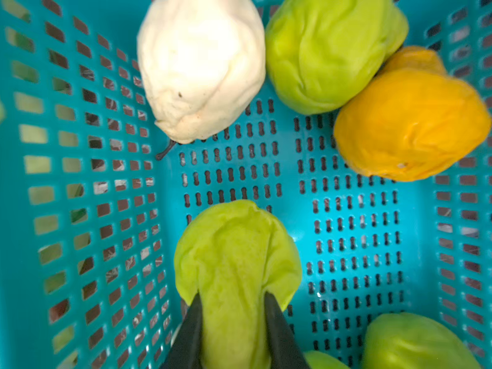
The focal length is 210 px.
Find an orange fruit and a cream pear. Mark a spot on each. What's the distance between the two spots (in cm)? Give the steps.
Orange fruit: pixel (409, 123), depth ≈ 10.3 cm
Cream pear: pixel (201, 70), depth ≈ 10.0 cm
Gap in the image plane ≈ 10.4 cm
Depth gap = 10.3 - 10.0 = 0.3 cm
Straight-line distance = sqrt(gap in the image plane^2 + depth gap^2) = sqrt(10.4^2 + 0.3^2) = 10.4 cm
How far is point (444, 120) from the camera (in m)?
0.100
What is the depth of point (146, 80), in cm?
10.7
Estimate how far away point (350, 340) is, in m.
0.172
